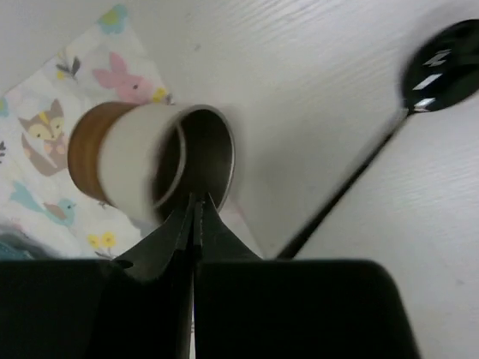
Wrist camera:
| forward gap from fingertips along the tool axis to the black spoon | 0.06m |
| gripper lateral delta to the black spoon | right 0.13m |
